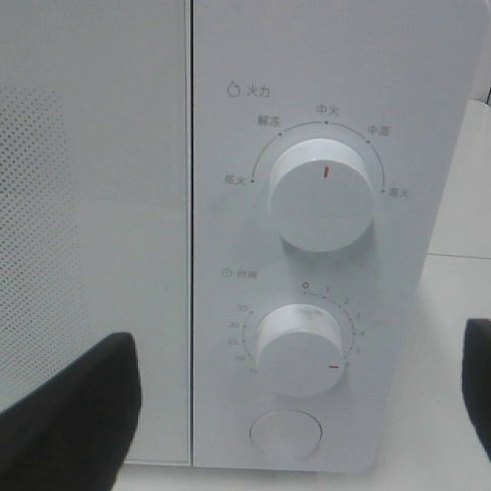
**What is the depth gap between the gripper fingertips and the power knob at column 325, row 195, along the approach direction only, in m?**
around 0.070 meters

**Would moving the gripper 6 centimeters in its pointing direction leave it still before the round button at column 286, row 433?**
yes

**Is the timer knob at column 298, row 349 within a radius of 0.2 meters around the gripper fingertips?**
yes

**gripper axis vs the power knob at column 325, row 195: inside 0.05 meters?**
yes

